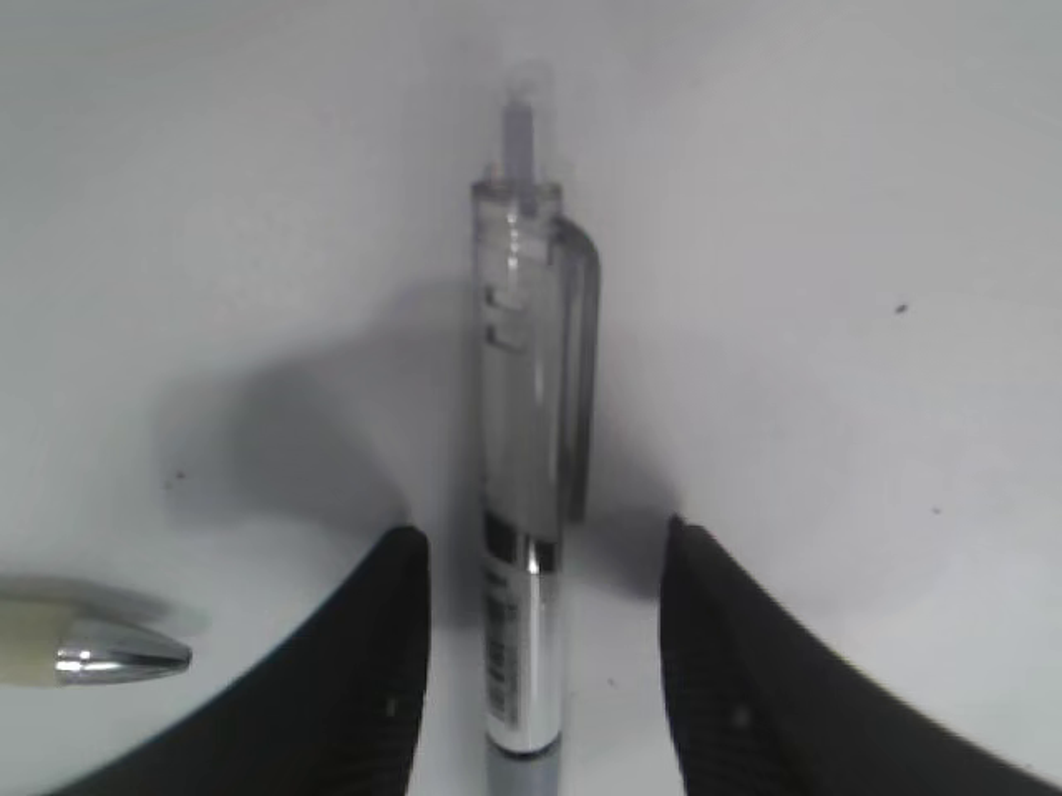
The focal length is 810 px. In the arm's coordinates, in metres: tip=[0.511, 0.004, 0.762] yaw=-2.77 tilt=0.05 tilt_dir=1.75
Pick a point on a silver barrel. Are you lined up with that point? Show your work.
Silver barrel: at (528, 498)
Spot straight below the gripper: (547, 584)
Offset right in the picture ≈ -0.004 m
Offset up in the picture ≈ 0.019 m
Picture right, in the arm's axes = (cos(yaw), sin(yaw)) = (cos(-2.77), sin(-2.77)) = (-0.932, -0.363)
Picture up, in the arm's axes = (-sin(yaw), cos(yaw)) = (0.363, -0.932)
Move = offset right × picture right + offset up × picture up = -0.004 × (-0.932, -0.363) + 0.019 × (0.363, -0.932) = (0.011, -0.016) m
New position = tip + move = (0.511, 0.004) + (0.011, -0.016) = (0.522, -0.012) m
Length of the move = √(0.011² + (-0.016)²) = 0.019 m
Lined up (within 0.02 m)? 0.019 < 0.02, so yes
